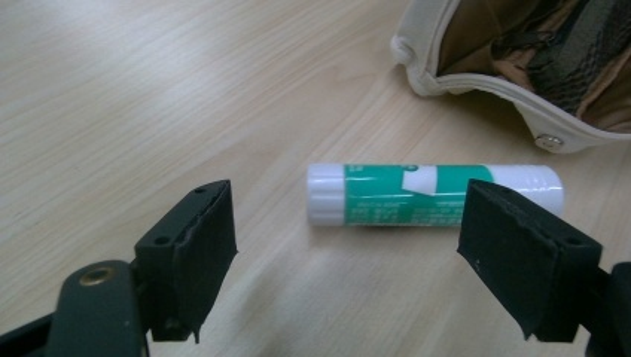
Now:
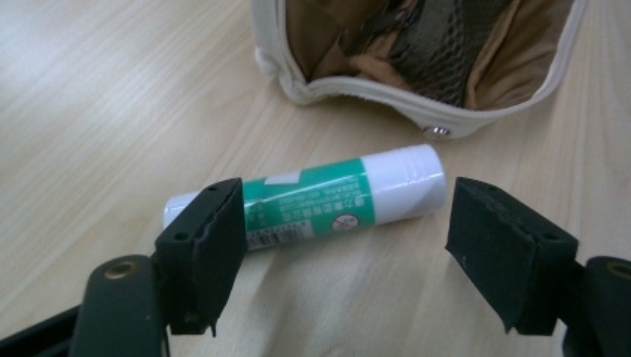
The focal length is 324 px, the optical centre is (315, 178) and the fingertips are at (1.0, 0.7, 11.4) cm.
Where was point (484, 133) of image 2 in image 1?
[582, 156]
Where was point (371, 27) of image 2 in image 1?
[508, 42]
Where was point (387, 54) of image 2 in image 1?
[525, 65]
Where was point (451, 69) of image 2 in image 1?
[577, 91]
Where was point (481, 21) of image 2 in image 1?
[604, 57]
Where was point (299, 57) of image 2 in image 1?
[445, 51]
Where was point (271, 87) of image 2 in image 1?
[391, 74]
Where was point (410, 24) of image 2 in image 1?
[552, 45]
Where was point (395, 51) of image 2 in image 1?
[534, 64]
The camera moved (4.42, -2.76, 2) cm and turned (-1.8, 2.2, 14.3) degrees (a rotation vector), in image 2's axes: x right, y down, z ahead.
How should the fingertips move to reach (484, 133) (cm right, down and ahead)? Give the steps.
Match in image 1: (582, 156)
Lens distortion: small
Without the rotation = (582, 156) rotated by (1.8, -2.2, -14.3) degrees = (549, 84)
Shift in x = 549 - 484 = 65 px
Pixels from centre = 549 - 315 = 234 px
Depth = (focal length * move right - pixels from centre * move ahead) / shift = (324 * 4.42 - 234 * 2) / 65 = (1432.08 - 468) / 65 = 964.08 / 65 = 14.8 cm
Right of the camera = (x - centre x) * depth / focal length = (484 - 315) * 14.8 / 324 = 7.7 cm
Down from the camera = (y - centre y) * depth / focal length = (133 - 178) * 14.8 / 324 = -2.1 cm
From the fingertips = (right, down, depth) - fingertips = (7.7, -2.1, 14.8) - (1.0, 0.7, 11.4) = (6.7, -2.8, 3.4) cm
Would the fingertips close on that exact spot? no
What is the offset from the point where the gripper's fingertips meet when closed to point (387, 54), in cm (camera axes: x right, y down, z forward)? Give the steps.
Match in image 1: (525, 65)
Lens distortion: small
Without the rotation = (525, 65) rotated by (1.8, -2.2, -14.3) degrees = (476, 9)
Shift in x = 476 - 387 = 89 px
Pixels from centre = 476 - 315 = 161 px
Depth = (focal length * move right - pixels from centre * move ahead) / shift = (324 * 4.42 - 161 * 2) / 89 = (1432.08 - 322) / 89 = 1110.08 / 89 = 12.5 cm
Right of the camera = (x - centre x) * depth / focal length = (387 - 315) * 12.5 / 324 = 2.8 cm
Down from the camera = (y - centre y) * depth / focal length = (54 - 178) * 12.5 / 324 = -4.8 cm
From the fingertips = (right, down, depth) - fingertips = (2.8, -4.8, 12.5) - (1.0, 0.7, 11.4) = (1.8, -5.5, 1.1) cm
Would the fingertips close on that exact spot? no
